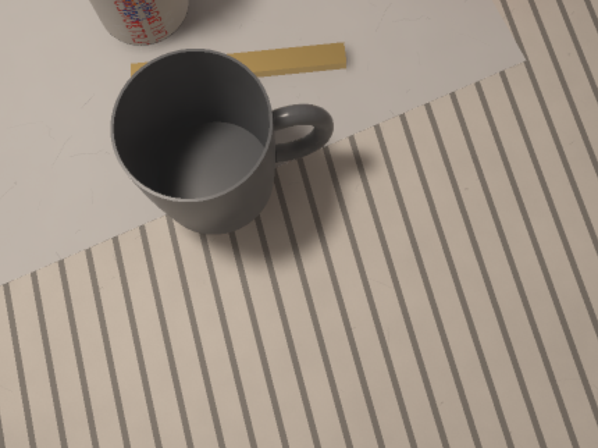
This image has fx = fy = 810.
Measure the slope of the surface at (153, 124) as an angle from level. 87°
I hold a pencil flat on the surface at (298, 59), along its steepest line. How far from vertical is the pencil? 89°
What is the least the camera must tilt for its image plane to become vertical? 77°
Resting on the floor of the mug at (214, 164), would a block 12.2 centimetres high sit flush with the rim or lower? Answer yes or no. no
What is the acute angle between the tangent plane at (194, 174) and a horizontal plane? 0°
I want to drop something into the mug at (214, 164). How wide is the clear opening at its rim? 7.1 centimetres
